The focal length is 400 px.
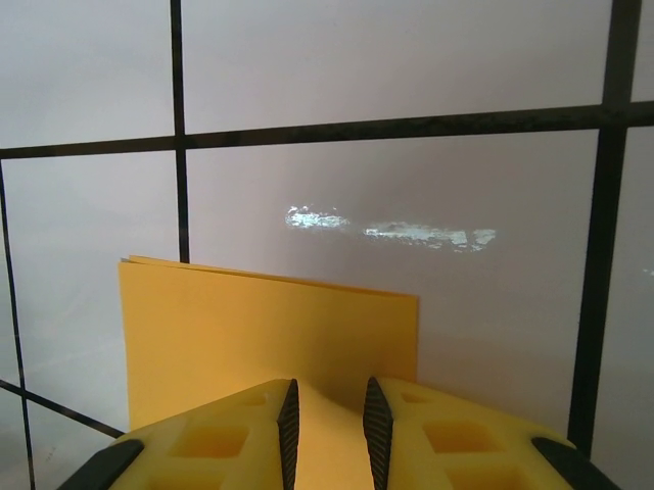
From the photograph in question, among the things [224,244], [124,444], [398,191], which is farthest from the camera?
[224,244]

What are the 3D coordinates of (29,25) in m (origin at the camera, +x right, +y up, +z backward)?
(-0.101, 0.077, -0.137)

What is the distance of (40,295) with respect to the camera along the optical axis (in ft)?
0.510

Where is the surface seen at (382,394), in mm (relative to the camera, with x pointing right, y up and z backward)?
(11, -29, -79)

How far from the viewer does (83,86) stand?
12.8 cm

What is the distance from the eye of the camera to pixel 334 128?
90 mm

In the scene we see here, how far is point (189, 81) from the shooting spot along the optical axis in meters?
0.107

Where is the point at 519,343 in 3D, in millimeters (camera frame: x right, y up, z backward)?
(37, -18, -77)

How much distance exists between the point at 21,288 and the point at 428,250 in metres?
0.165

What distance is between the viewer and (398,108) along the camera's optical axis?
0.082 m

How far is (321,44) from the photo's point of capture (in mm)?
88

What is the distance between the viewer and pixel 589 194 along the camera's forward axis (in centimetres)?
6.9

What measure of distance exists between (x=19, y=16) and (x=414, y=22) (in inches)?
5.55

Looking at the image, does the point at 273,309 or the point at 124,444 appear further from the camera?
the point at 273,309

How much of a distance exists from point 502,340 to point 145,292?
0.337ft

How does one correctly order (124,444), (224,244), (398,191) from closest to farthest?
(124,444)
(398,191)
(224,244)

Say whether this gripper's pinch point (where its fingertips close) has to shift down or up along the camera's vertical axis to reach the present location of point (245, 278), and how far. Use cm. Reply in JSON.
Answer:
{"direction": "up", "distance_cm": 2.7}

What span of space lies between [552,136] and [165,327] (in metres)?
0.113

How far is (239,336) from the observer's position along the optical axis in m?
0.110

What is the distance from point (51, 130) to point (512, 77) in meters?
0.145

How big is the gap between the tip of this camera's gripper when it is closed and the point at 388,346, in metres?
0.018

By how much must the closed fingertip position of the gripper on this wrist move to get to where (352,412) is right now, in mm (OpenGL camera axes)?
(4, -5, -4)

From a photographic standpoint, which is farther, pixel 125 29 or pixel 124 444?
pixel 125 29

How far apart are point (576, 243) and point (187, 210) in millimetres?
94

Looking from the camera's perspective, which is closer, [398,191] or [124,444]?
[124,444]

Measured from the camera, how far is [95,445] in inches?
5.93

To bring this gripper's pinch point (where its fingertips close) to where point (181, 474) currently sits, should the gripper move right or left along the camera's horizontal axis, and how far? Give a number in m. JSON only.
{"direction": "left", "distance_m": 0.023}
